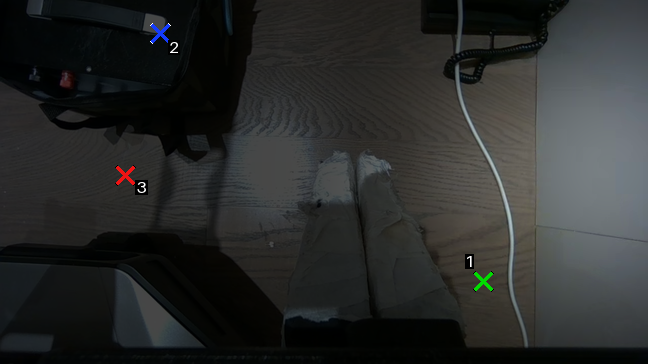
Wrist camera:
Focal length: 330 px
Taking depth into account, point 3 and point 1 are 69 cm apart.
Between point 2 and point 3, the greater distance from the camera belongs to point 3.
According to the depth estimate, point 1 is 59 cm from the camera.
